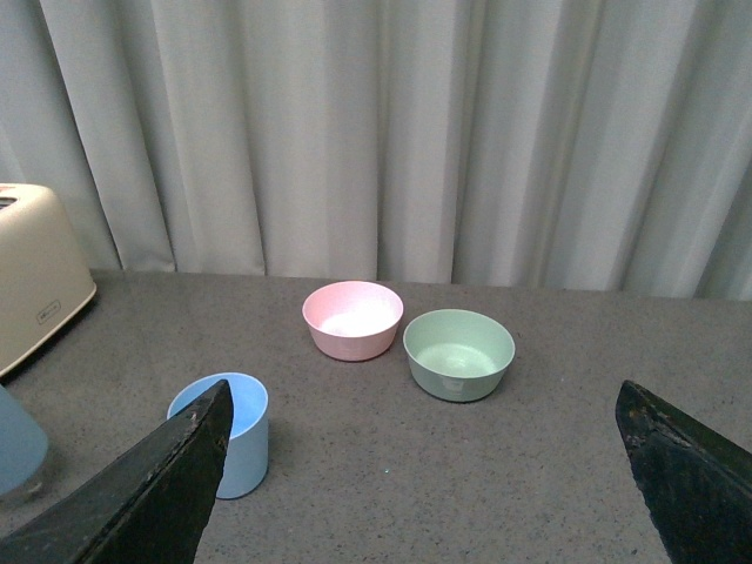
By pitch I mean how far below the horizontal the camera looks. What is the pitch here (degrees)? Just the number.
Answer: 30
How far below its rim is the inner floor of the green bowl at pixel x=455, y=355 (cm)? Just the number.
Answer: 4
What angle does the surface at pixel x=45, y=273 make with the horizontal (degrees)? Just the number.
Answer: 88
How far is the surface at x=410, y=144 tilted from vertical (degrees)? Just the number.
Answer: 2
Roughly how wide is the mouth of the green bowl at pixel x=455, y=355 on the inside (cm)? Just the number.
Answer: 11
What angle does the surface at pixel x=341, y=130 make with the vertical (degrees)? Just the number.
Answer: 2
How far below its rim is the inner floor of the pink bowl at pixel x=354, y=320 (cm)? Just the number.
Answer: 4
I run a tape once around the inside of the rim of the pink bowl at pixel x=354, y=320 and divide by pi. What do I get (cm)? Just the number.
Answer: 11
